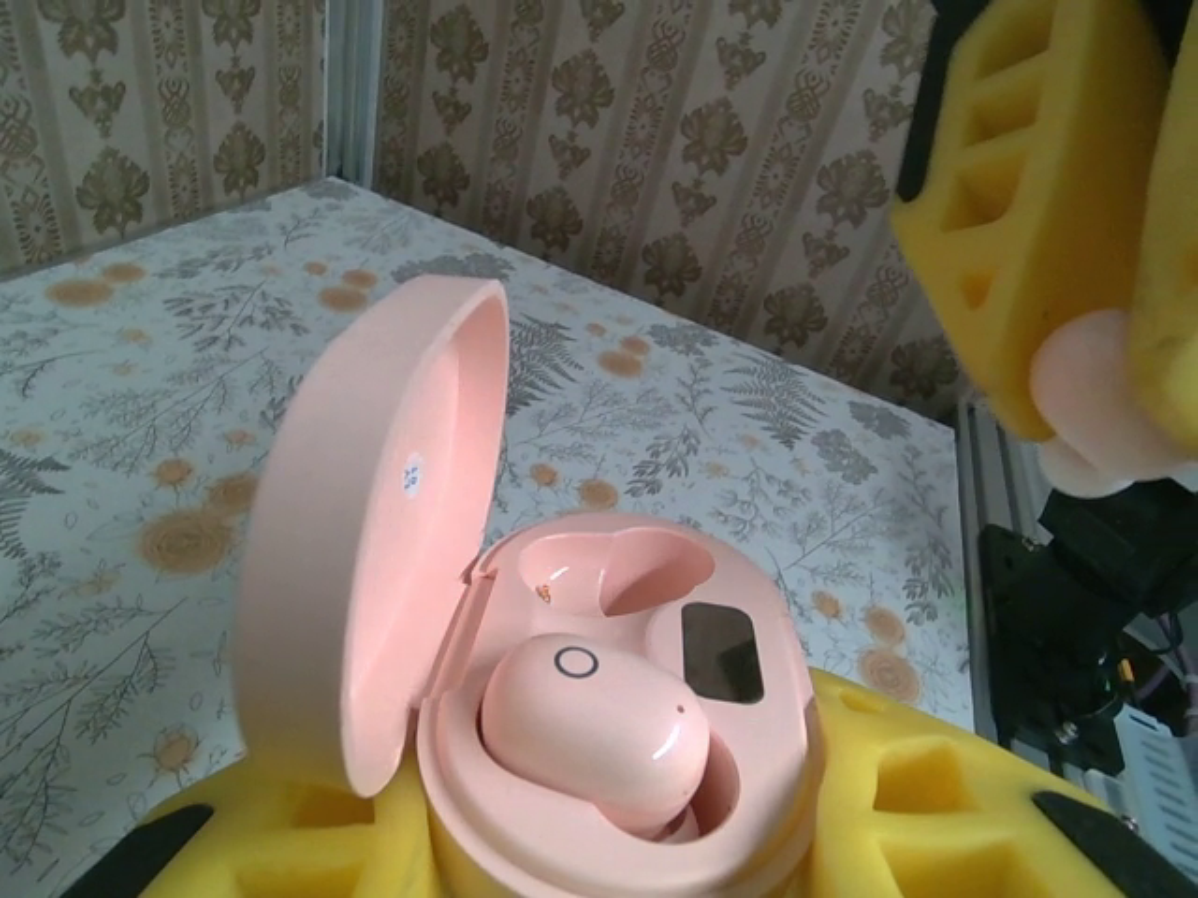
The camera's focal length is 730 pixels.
1. What is the camera-relative position of the earbud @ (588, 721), in cm, with the axes x right, y down, z forward?
(-0.1, 2.3, 6.2)
2. Estimate the camera-relative 3D coordinates of the lid. Units: cm. Axes: x right, y down, z forward.
(-1.7, 0.0, 4.9)
